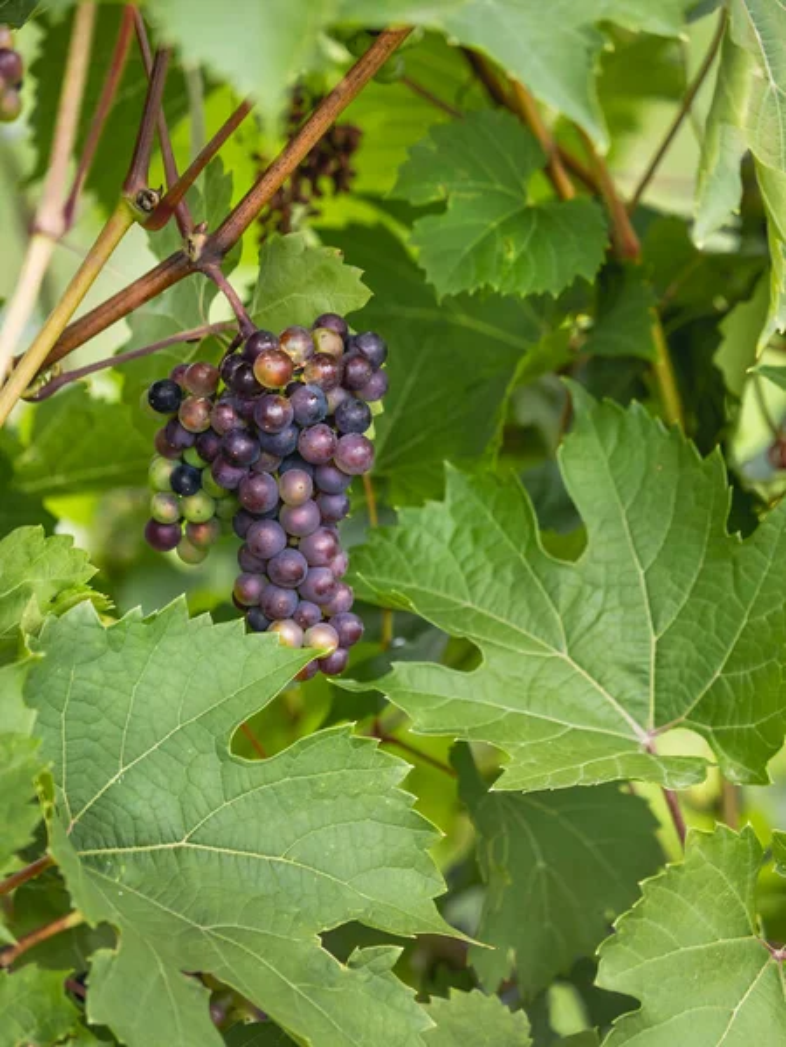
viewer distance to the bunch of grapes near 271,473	65 centimeters
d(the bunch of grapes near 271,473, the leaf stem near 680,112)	31 centimeters
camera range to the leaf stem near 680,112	84 centimeters
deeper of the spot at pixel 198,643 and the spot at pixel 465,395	the spot at pixel 465,395
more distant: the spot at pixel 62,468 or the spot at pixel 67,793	the spot at pixel 62,468
